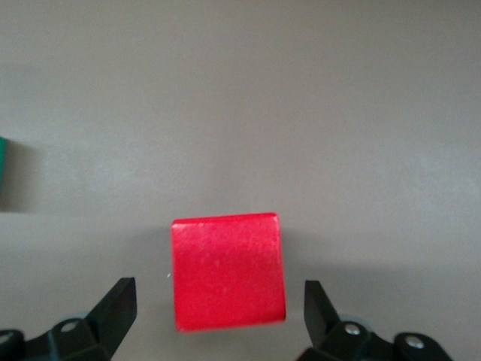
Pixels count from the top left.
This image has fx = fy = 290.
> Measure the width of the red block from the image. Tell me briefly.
For the red block, the width is 5.0 cm.
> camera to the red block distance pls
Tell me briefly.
The red block appears at a camera distance of 13.2 cm.
